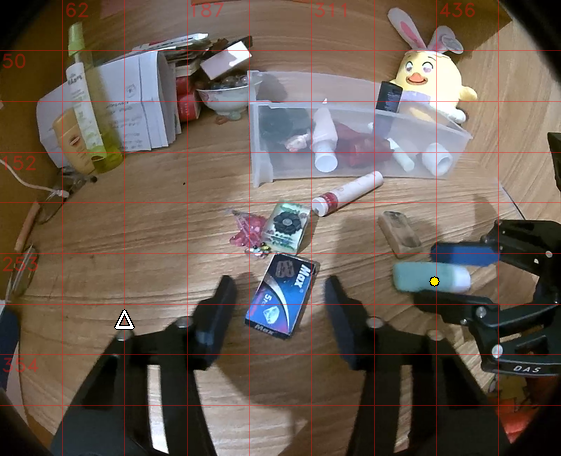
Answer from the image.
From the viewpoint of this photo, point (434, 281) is 12 cm away.
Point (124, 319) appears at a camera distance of 11 cm.
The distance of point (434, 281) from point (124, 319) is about 21 cm.
